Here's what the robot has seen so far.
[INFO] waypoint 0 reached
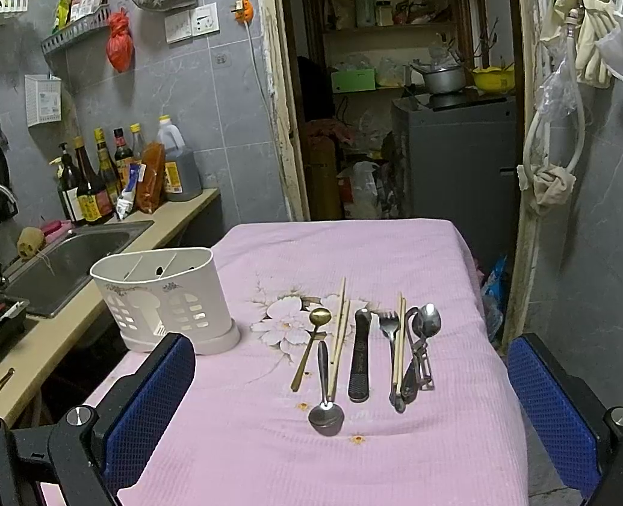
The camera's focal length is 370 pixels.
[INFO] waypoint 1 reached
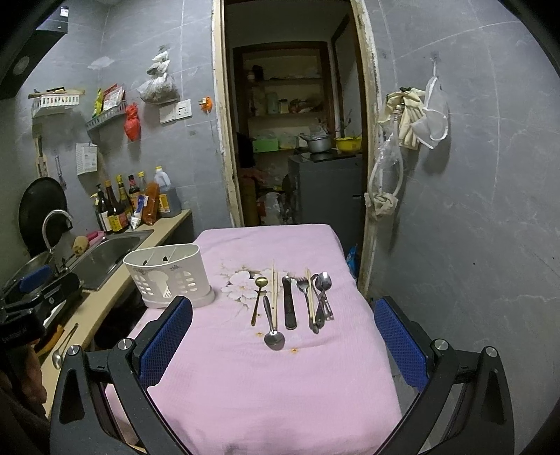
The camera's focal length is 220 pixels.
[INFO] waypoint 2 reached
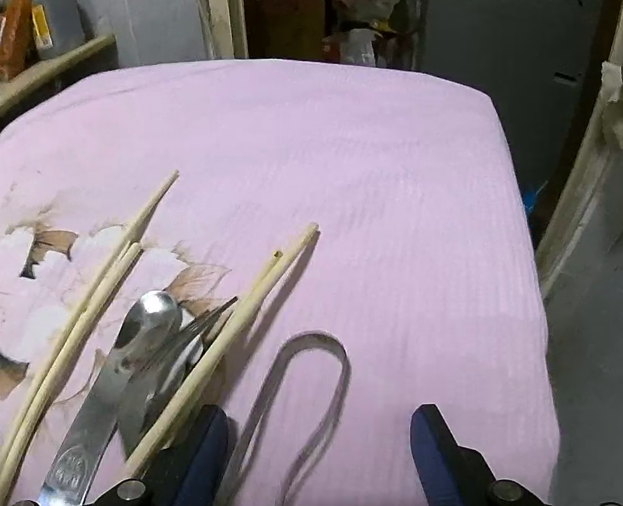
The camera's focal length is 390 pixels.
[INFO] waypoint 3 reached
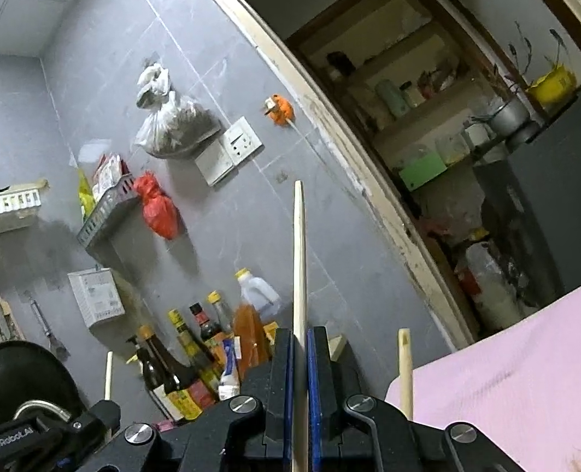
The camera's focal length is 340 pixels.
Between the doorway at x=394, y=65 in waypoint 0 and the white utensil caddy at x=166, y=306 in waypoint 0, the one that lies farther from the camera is the doorway.
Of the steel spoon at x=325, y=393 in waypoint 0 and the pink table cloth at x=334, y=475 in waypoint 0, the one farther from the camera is the steel spoon.
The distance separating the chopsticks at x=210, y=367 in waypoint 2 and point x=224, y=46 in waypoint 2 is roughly 67cm.
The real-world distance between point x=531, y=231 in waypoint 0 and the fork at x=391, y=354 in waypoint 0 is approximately 83cm.
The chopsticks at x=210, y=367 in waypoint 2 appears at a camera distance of 12cm.
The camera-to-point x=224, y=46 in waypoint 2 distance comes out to 63cm.
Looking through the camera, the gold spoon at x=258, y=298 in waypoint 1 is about 44cm away.
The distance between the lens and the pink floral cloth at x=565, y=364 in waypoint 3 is 22cm.
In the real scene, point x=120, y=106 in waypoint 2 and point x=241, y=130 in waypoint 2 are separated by 12cm, point to point.
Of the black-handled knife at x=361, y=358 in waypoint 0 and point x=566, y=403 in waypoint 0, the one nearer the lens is point x=566, y=403 in waypoint 0.
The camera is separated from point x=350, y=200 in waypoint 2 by 19cm.
